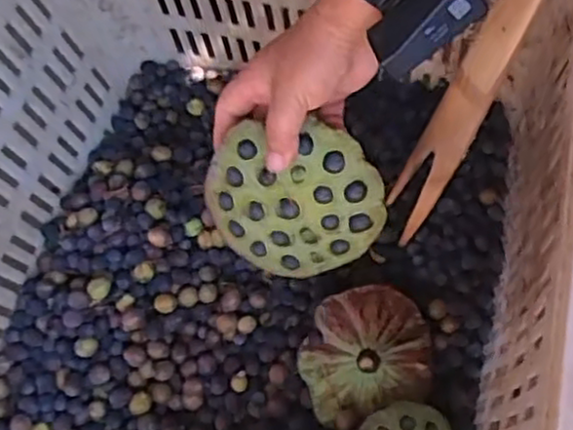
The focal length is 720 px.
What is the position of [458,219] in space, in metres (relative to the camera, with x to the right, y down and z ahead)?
(0.158, 0.005, 0.646)

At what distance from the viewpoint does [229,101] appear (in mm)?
520

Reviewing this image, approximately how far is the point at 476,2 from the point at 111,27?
0.436m

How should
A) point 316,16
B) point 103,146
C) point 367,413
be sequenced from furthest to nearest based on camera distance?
point 103,146 > point 367,413 > point 316,16

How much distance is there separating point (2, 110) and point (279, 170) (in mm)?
272

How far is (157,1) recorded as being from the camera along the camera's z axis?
0.735 meters

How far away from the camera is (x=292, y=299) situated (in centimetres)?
67.1

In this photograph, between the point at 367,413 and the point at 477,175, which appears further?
the point at 477,175

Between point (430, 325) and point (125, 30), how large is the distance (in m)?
0.414

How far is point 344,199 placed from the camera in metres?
0.508

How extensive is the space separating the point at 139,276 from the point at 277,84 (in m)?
0.296

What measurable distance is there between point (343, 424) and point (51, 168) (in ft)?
1.191

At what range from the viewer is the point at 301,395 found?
0.638 m

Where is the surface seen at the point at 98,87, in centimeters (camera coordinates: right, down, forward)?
(-18.4, -13.0, 76.0)

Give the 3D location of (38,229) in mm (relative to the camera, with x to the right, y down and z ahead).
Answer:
(-224, 12, 720)

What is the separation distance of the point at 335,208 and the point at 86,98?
0.343 metres

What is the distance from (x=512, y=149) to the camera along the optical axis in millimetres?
646

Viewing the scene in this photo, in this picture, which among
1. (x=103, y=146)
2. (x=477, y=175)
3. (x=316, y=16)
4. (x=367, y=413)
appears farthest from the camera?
(x=103, y=146)

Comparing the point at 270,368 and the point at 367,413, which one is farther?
the point at 270,368

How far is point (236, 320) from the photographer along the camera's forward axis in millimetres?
673

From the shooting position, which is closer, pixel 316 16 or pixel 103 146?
pixel 316 16

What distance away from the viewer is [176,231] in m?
0.703

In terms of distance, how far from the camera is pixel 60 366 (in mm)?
702
